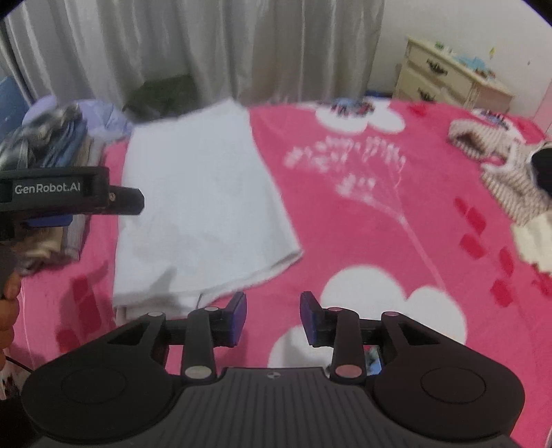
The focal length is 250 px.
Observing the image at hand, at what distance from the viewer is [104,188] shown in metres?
0.099

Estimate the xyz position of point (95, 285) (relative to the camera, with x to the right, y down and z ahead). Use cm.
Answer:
(-23.3, 6.2, 27.3)

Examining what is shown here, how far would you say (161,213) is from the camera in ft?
0.983

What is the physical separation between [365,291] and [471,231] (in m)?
0.227

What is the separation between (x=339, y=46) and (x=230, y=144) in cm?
113.1

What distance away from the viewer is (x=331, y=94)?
4.073ft

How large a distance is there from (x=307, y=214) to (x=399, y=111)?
15.14 inches

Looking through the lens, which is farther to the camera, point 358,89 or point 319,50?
point 358,89

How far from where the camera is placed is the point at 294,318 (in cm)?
26.2

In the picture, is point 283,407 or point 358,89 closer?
point 283,407

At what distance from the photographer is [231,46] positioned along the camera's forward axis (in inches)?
38.67

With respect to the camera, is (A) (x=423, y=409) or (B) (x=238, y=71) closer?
(A) (x=423, y=409)

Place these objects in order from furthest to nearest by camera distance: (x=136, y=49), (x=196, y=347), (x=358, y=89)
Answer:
(x=358, y=89) → (x=136, y=49) → (x=196, y=347)

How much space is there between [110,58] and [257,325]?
138.5 cm

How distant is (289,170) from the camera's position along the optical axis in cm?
36.5

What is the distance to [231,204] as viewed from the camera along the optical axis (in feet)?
1.021

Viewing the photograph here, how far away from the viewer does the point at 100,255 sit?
0.295m

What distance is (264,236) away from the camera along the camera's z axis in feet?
0.972

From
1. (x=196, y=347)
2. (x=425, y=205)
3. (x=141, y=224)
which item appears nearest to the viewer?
(x=196, y=347)

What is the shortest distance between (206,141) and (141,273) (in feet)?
0.714

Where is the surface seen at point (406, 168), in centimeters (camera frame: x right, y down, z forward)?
(22.3, -11.9, 38.7)

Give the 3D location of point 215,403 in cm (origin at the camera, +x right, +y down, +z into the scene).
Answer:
(-1.3, 3.6, 4.7)

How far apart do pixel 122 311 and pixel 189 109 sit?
4.236ft
